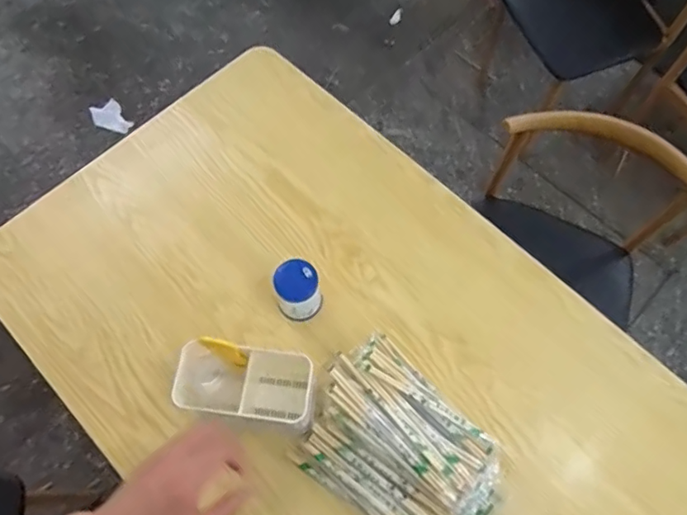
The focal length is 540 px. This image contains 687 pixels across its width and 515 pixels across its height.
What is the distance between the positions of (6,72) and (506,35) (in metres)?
1.585

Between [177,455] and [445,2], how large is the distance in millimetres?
1733

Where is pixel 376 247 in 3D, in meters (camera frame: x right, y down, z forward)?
(0.048, -0.015, 0.776)

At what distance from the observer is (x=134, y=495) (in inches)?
17.48

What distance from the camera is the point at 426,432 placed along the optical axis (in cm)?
65.5

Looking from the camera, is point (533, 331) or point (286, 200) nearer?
point (533, 331)

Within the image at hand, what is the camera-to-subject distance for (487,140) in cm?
166.7

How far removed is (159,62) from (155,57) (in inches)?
0.84

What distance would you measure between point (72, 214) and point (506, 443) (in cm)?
67.5

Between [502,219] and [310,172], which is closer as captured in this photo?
[310,172]

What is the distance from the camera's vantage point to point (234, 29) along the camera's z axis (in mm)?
1781

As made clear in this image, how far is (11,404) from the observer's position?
1341 mm

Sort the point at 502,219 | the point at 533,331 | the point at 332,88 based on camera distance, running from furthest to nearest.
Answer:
1. the point at 332,88
2. the point at 502,219
3. the point at 533,331

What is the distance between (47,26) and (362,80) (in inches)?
40.62

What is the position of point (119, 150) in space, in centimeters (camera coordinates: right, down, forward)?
(-34.3, -16.4, 83.4)

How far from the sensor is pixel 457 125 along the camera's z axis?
5.377 ft

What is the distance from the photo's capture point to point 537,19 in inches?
56.25

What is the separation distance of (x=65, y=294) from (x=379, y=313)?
0.437 m

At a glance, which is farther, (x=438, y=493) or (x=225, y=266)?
(x=225, y=266)

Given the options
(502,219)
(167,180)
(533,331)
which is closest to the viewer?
(533,331)

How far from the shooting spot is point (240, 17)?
1762 mm

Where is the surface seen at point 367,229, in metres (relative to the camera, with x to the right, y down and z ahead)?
(0.035, -0.040, 0.790)

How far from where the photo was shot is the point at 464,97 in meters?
1.708
